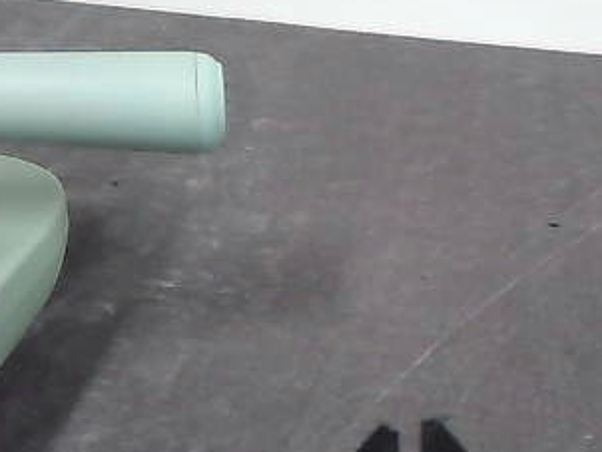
Say which is nearer to the lens: the point at 72,214 or the point at 367,80. Use a full sentence.
Of the point at 367,80 and the point at 72,214, the one nearer the lens is the point at 72,214.
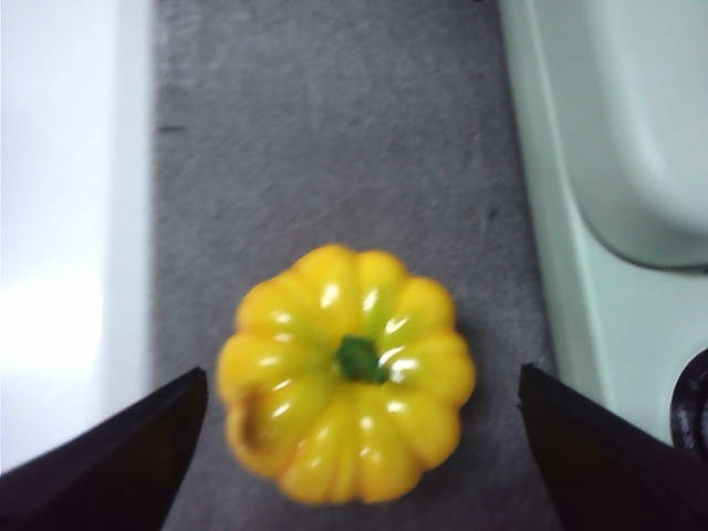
Say which is nearer to the lens: the pumpkin at 345,371 or the point at 114,403. Use a full sentence.
Of the point at 114,403 and the pumpkin at 345,371, the one nearer the lens is the pumpkin at 345,371.
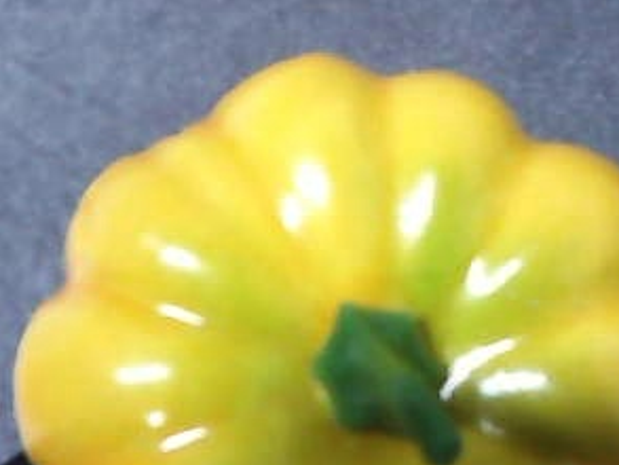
Say which is nearer to the lens: the point at 47,104 or the pumpkin at 358,402. Use a full sentence.
Of the pumpkin at 358,402 and the point at 47,104, the one nearer the lens is the pumpkin at 358,402.
